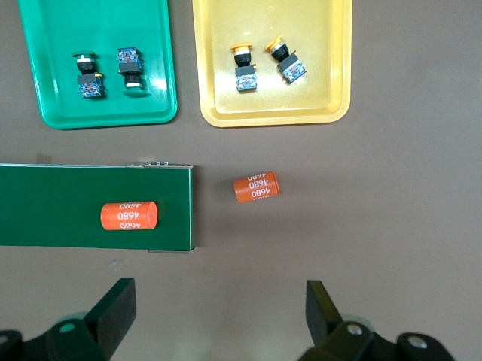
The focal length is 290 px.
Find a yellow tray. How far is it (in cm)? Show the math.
Position in the image: (315, 26)
Edges: (197, 63), (350, 63)
Apparent span = 350 - 197 = 153 px
True span: about 26.7 cm
Depth = focal length * true span / apparent span = 290 * 26.7 / 153 = 50.6 cm
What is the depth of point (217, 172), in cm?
56.7
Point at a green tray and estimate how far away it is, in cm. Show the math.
Position in the image: (61, 28)
Edges: (31, 65), (172, 56)
Apparent span = sqrt((172 - 31)^2 + (65 - 56)^2) = 141 px
True span: about 25.1 cm
Depth = focal length * true span / apparent span = 290 * 25.1 / 141 = 51.6 cm
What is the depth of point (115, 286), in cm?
13.7
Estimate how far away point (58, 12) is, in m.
0.514
